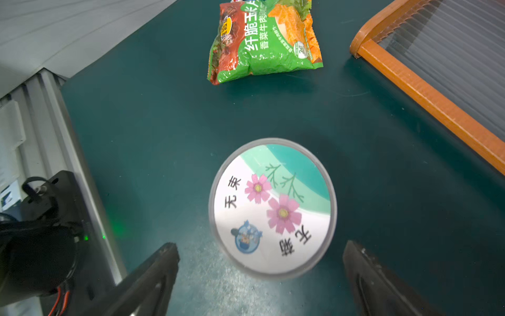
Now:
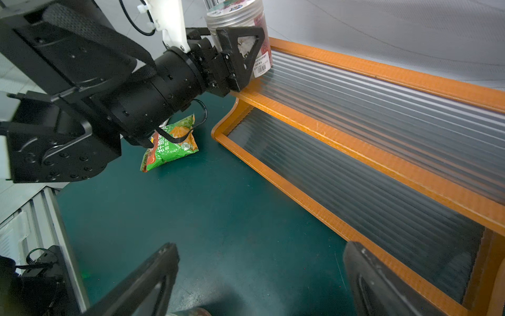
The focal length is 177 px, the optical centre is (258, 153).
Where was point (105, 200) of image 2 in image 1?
[142, 117]
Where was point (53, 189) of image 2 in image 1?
[55, 77]
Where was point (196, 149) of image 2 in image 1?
[319, 63]
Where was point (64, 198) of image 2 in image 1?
[72, 95]
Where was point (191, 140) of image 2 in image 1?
[311, 42]
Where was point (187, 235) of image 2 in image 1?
hidden
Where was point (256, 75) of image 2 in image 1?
out of view
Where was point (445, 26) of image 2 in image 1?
out of view
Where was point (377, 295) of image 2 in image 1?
on the gripper
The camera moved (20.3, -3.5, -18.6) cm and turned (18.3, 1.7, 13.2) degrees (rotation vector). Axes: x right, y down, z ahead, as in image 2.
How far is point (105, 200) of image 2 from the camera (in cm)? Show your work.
In image 1: (142, 117)
Lens distortion: small
Without the rotation = (142, 117) rotated by (-18.3, -1.7, -13.2) degrees = (134, 202)
Disparity in x = 134 - 105 = 29 px
Pixels from centre = 134 - 258 = -124 px
Depth = (focal length · move right - pixels from centre · move ahead) / disparity = (177 · 20.3 - (-124) · (-18.6)) / 29 = (3593.1 - 2306.4) / 29 = 1286.7 / 29 = 44.4 cm
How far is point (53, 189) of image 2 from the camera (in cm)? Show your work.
In image 1: (55, 77)
Lens distortion: small, but non-square pixels can throw off triangulation
Depth ≈ 49.4 cm
